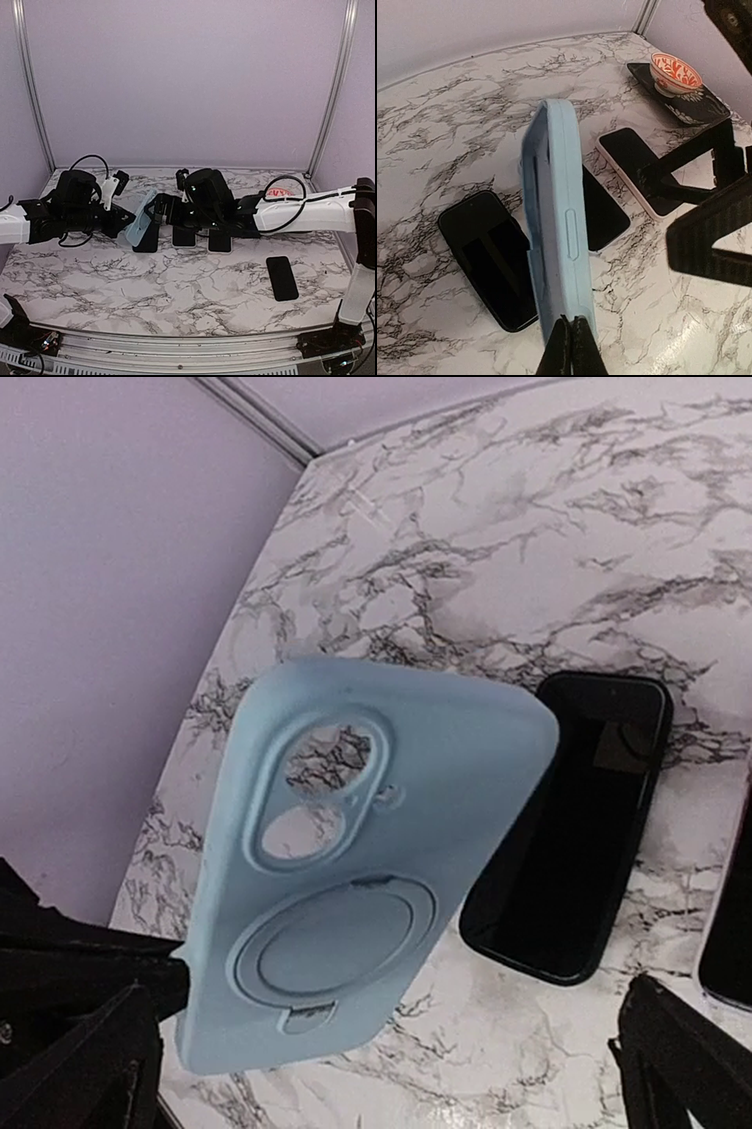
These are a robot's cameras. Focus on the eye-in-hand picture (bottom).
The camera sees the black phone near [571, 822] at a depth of 24.2 centimetres.
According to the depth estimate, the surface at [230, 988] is 13.6 centimetres from the camera.
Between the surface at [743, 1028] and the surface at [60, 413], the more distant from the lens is the surface at [60, 413].
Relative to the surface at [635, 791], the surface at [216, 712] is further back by 30.9 centimetres.
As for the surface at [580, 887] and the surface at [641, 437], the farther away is the surface at [641, 437].
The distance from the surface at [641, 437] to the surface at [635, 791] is 25.8 centimetres.
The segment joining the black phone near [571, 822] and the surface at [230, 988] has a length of 17.2 centimetres.
